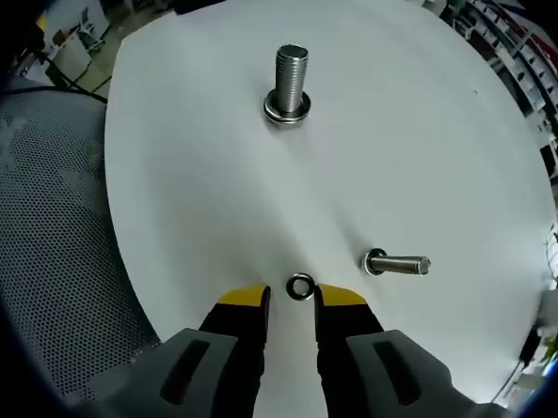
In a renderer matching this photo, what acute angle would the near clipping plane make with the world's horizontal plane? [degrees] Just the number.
12
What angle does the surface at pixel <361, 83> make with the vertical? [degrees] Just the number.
90
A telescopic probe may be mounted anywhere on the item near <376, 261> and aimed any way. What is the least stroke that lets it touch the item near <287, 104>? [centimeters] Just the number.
10
